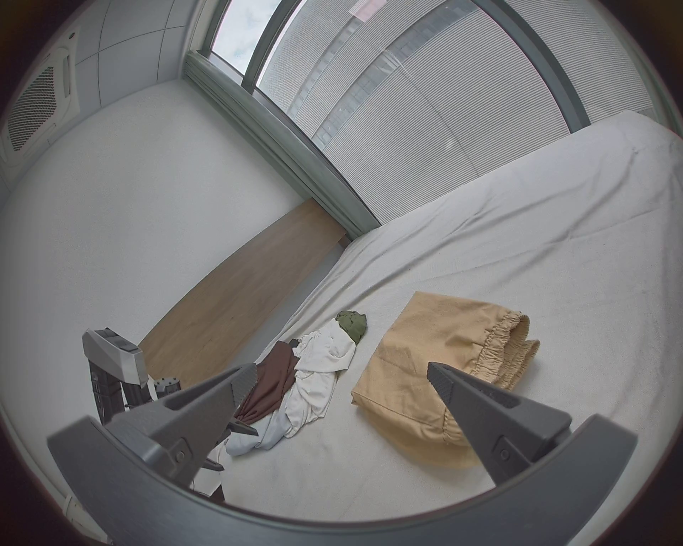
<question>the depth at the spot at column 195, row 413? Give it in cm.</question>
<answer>4.1 centimeters</answer>
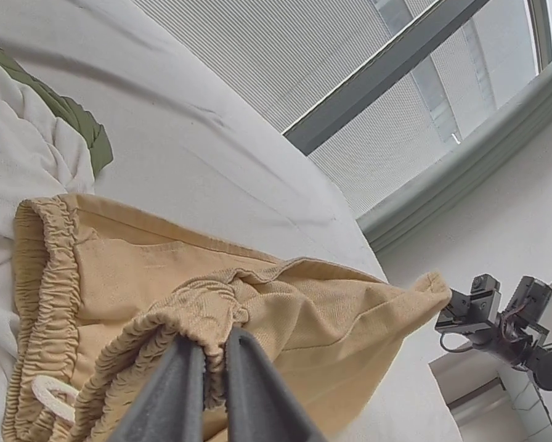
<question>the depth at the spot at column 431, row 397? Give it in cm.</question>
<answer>88.3 centimeters</answer>
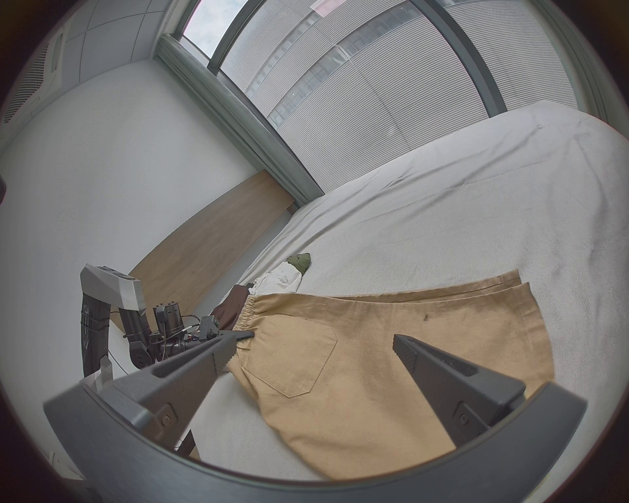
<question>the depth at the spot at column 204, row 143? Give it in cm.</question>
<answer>106.3 centimeters</answer>
